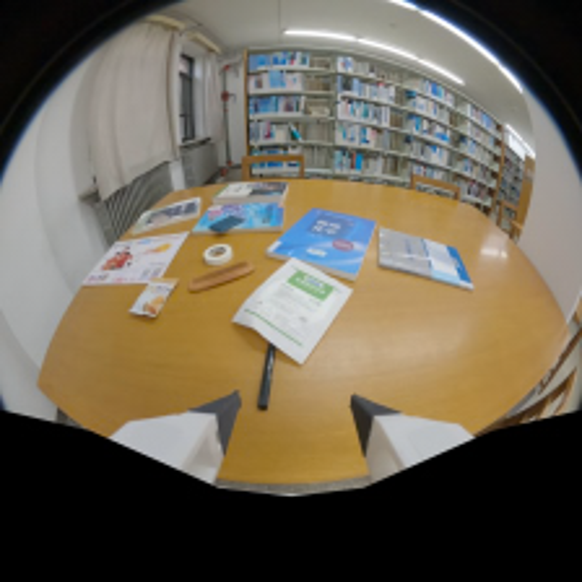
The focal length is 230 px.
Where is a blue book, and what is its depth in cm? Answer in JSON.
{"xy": [336, 242], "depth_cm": 51.4}
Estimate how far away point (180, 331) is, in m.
0.345
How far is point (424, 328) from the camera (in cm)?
34.5
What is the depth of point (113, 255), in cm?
53.0
